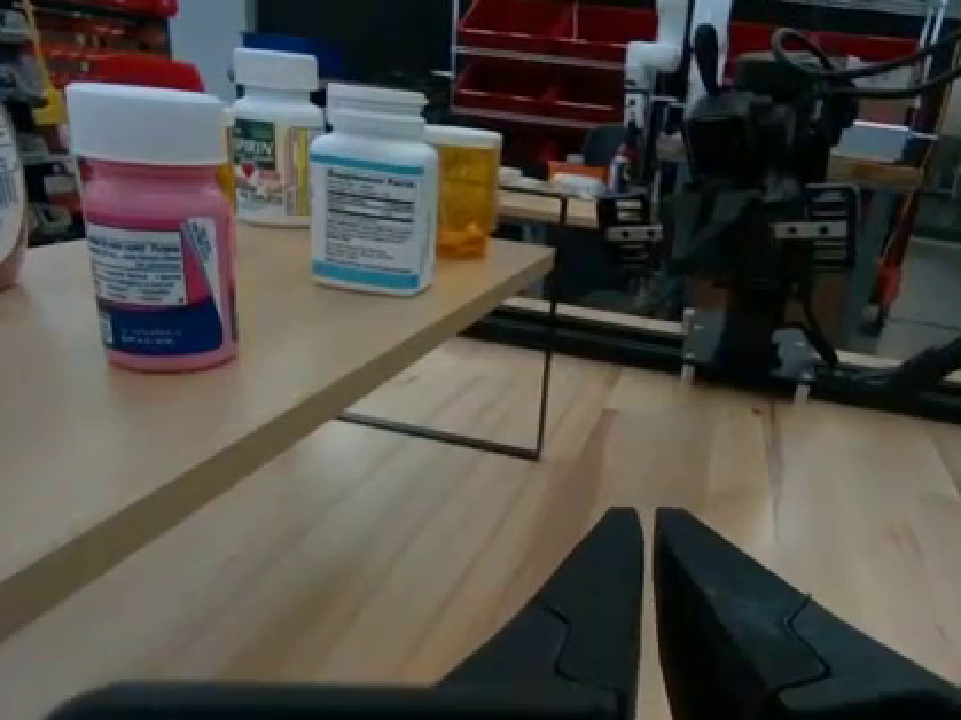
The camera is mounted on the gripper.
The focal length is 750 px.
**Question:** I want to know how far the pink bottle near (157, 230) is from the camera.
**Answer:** roughly 20.5 centimetres

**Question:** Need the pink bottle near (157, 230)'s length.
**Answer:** roughly 7.8 centimetres

